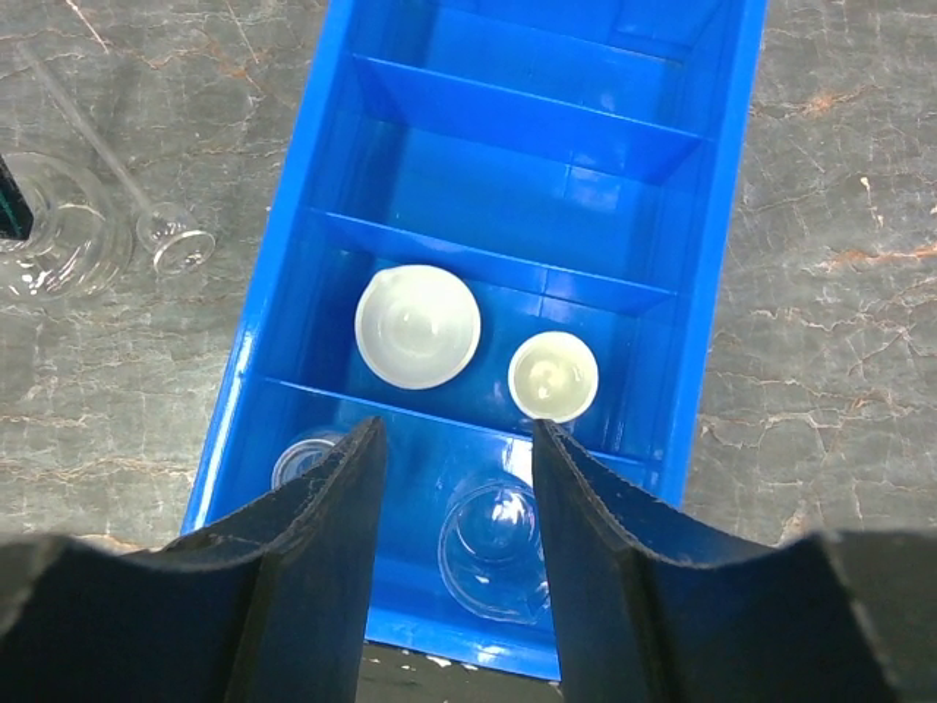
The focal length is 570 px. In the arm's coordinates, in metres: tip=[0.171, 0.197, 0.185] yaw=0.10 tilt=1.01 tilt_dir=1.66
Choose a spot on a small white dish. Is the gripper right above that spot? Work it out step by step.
Small white dish: pixel (417, 318)
Going straight down, the gripper lands at: (456, 433)
Gap right in the picture ≈ -0.020 m
Gap up in the picture ≈ 0.059 m
Picture right, in the arm's axes = (cos(yaw), sin(yaw)) = (cos(0.10), sin(0.10)) = (0.995, 0.100)
Picture up, in the arm's axes = (-sin(yaw), cos(yaw)) = (-0.100, 0.995)
Move = gap right × picture right + gap up × picture up = -0.020 × (0.995, 0.100) + 0.059 × (-0.100, 0.995) = (-0.026, 0.057) m
Goal = tip + move = (0.171, 0.197) + (-0.026, 0.057) = (0.145, 0.254) m
Length of the move = √((-0.026)² + 0.057²) = 0.063 m
Lined up (within 0.02 m)? 0.063 ≥ 0.02, so no
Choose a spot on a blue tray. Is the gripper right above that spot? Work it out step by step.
Blue tray: pixel (542, 150)
Going straight down, the gripper lands at: (456, 433)
Gap right in the picture ≈ 0.049 m
Gap up in the picture ≈ 0.162 m
Picture right, in the arm's axes = (cos(yaw), sin(yaw)) = (cos(0.10), sin(0.10)) = (0.995, 0.100)
Picture up, in the arm's axes = (-sin(yaw), cos(yaw)) = (-0.100, 0.995)
Move = gap right × picture right + gap up × picture up = 0.049 × (0.995, 0.100) + 0.162 × (-0.100, 0.995) = (0.033, 0.166) m
Goal = tip + move = (0.171, 0.197) + (0.033, 0.166) = (0.204, 0.363) m
Length of the move = √(0.033² + 0.166²) = 0.169 m
Lined up (within 0.02 m)? 0.169 ≥ 0.02, so no
